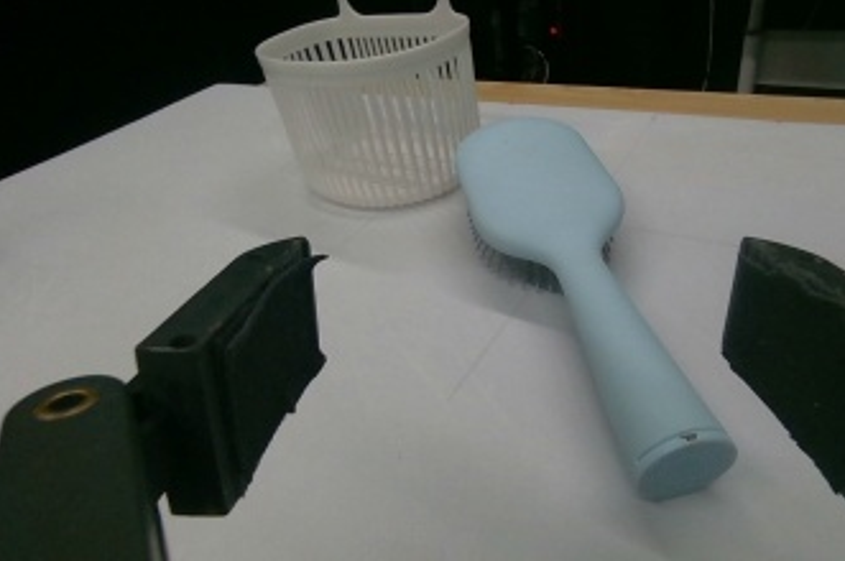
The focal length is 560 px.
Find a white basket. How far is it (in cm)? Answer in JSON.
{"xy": [371, 72], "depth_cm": 28.6}
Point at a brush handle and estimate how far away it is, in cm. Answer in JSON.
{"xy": [677, 452], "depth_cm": 15.3}
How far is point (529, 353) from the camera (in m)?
0.227
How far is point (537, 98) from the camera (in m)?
0.494
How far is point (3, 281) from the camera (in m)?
0.337
